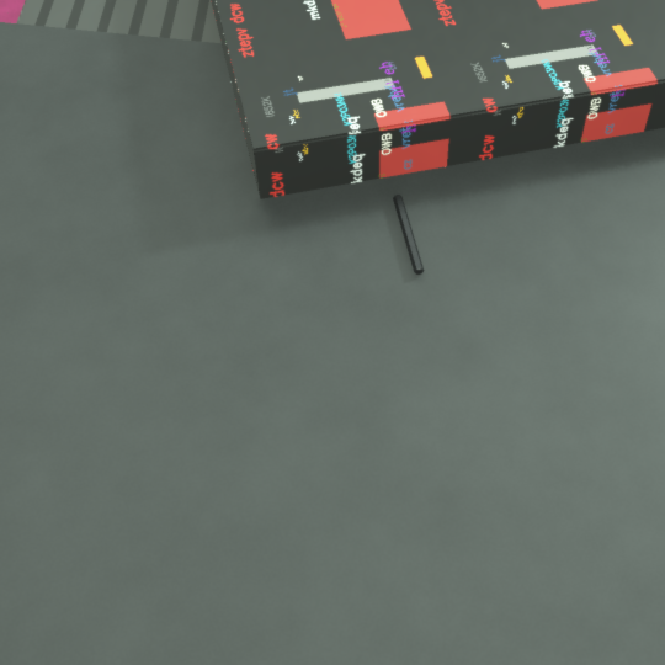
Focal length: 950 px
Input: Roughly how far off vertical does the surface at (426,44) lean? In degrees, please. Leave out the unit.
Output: 90
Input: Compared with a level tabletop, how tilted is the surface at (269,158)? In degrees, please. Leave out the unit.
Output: 90
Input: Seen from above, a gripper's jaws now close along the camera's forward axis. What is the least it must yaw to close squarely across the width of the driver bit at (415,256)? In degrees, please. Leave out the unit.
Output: 80
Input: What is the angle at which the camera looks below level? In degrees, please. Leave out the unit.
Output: 53
